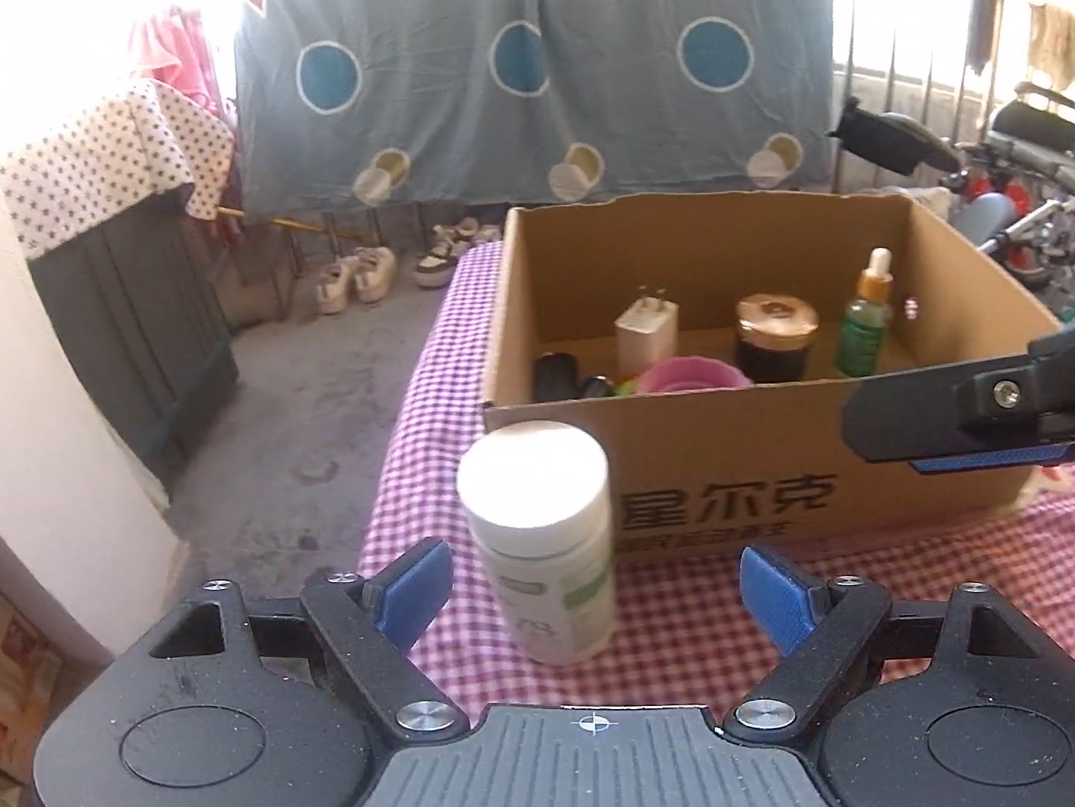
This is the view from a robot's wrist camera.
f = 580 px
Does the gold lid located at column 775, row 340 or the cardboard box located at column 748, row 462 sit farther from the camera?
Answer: Farther: the gold lid
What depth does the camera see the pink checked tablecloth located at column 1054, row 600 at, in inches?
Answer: 8.9 in or so.
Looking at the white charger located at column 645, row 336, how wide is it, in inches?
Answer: Roughly 1.6 in.
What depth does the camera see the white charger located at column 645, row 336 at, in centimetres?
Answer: 35.8 cm, roughly.
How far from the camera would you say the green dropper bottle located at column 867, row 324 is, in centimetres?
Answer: Somewhere near 35.0 cm.
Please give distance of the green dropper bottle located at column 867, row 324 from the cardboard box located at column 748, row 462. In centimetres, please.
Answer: 18.6 cm or so.
